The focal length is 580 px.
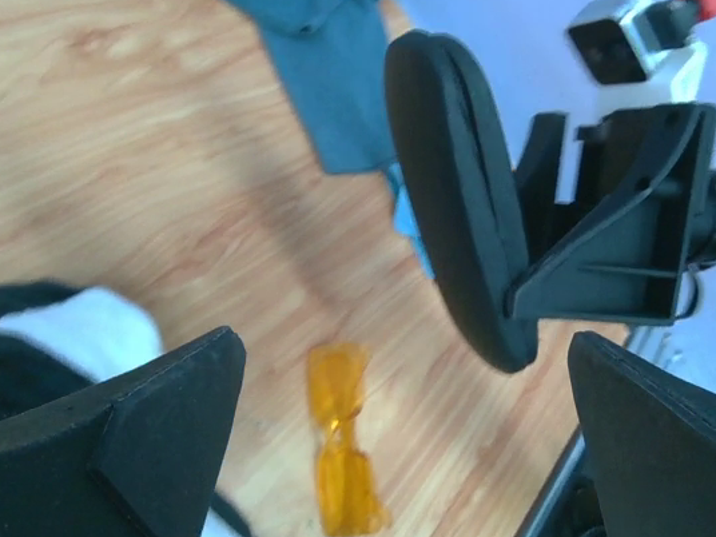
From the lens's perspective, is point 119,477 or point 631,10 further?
point 631,10

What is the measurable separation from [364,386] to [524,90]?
1.465 ft

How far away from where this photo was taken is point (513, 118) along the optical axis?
0.74 metres

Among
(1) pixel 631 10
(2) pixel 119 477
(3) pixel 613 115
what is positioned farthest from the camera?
(3) pixel 613 115

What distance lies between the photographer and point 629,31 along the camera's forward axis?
270mm

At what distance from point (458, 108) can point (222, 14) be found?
409 millimetres

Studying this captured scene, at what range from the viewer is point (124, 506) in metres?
0.09

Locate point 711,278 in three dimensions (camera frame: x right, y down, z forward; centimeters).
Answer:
(44.5, 1.3, 68.9)

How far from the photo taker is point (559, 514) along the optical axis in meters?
0.54

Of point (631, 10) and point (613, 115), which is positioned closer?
point (631, 10)

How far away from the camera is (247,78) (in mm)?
534

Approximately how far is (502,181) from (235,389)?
13.3 centimetres

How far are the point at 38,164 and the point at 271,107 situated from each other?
20.2 centimetres

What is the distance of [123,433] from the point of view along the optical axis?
0.299 ft

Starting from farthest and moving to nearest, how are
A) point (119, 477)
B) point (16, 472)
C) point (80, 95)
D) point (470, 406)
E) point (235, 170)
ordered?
point (470, 406) → point (235, 170) → point (80, 95) → point (119, 477) → point (16, 472)

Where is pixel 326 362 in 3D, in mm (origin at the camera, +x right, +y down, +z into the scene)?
(-24, 75, 466)

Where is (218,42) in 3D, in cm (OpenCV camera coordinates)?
(-12.6, -20.5, 53.0)

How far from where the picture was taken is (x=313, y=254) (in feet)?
1.67

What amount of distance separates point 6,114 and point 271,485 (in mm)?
321

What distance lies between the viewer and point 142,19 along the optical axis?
1.629 ft

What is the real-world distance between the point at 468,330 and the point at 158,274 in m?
0.26

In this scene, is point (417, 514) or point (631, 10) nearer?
point (631, 10)

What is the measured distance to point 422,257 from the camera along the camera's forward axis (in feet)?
1.86
